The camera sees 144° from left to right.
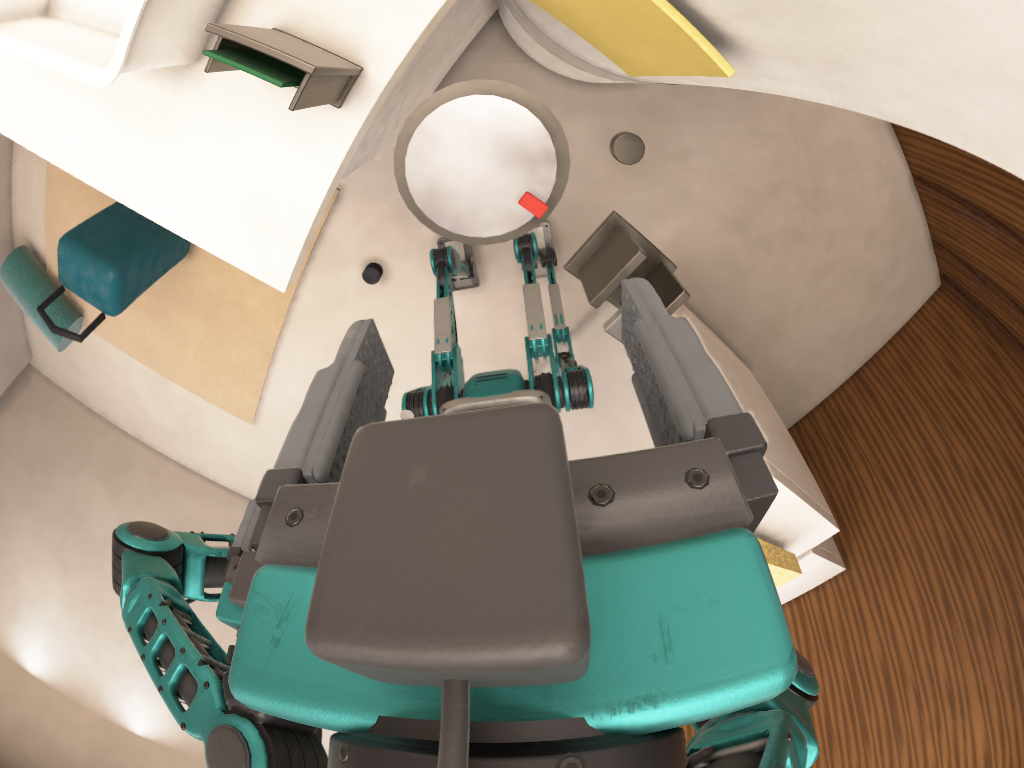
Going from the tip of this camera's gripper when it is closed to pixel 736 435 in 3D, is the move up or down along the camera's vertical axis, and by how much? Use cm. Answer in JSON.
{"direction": "down", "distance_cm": 3.4}

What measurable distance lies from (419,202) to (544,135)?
0.140 m

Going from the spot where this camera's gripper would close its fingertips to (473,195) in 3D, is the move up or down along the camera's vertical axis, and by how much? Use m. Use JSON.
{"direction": "up", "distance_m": 0.164}

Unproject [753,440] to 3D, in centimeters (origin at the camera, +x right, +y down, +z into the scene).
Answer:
(5.4, 1.3, 7.9)

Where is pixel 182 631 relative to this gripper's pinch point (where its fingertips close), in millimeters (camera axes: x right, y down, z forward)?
(-229, 198, 28)

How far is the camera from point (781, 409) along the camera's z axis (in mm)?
1975

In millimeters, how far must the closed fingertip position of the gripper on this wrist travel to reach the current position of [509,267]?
1336

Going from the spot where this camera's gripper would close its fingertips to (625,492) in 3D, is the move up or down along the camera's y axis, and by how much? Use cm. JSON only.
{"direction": "down", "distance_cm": 4.1}

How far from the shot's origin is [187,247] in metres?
1.203

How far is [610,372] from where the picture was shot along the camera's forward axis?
130.5 centimetres

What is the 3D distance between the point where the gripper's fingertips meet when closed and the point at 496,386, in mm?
620

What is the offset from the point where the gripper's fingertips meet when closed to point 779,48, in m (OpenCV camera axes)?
(0.183, -0.202, 0.008)

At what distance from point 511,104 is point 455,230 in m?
0.141

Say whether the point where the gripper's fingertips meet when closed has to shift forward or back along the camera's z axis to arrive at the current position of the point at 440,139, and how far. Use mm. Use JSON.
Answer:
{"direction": "forward", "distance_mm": 178}

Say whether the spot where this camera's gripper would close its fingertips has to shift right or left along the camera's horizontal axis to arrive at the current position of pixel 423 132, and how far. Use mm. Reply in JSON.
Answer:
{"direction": "left", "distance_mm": 79}

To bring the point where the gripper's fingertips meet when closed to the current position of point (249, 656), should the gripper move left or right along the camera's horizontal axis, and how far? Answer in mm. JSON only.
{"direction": "left", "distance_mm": 41}

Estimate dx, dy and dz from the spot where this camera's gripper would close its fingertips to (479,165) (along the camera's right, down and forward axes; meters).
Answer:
(-0.026, -0.188, 0.197)

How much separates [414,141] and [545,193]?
0.139m

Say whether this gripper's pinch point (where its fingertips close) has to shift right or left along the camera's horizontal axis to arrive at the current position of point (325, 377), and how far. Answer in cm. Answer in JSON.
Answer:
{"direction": "left", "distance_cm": 5.6}

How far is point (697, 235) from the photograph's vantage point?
134.2 centimetres
